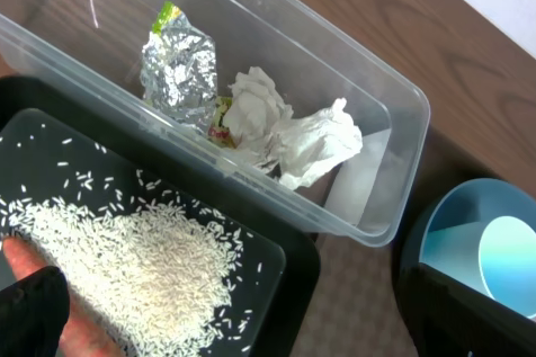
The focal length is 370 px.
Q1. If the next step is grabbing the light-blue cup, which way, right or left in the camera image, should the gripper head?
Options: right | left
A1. right

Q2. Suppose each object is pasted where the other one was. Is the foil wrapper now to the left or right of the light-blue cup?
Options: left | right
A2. right

